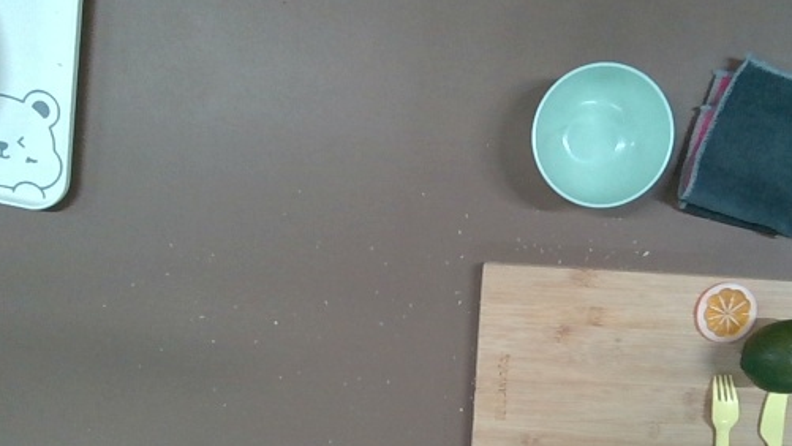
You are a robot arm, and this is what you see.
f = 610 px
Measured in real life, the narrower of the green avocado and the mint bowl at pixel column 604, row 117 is the green avocado.
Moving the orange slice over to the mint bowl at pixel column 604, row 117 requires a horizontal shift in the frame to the left.
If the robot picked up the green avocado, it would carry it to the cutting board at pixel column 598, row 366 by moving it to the left in the frame.
